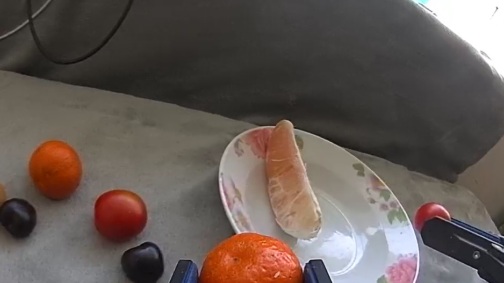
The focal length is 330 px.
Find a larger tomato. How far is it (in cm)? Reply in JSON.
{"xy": [118, 212], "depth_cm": 17.8}
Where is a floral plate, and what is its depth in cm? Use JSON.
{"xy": [366, 242], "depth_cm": 26.9}
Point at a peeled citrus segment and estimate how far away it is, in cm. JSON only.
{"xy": [291, 196], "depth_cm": 23.7}
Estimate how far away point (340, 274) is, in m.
0.237
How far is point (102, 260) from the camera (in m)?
0.175
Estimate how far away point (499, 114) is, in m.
0.398
